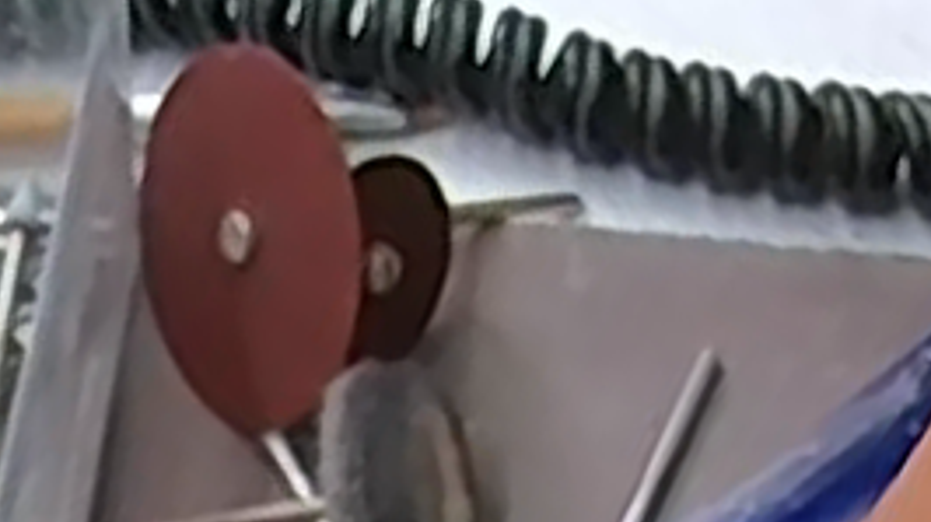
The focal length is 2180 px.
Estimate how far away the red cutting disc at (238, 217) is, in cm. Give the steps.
Endpoints: (243, 44), (260, 440)
Physical span ≈ 4.0 cm
Span in pixels = √((260 - 243)² + (440 - 44)²) = 396 px
Depth = focal length · physical span / span in pixels = 2180 · 4.0 / 396 = 22.0 cm
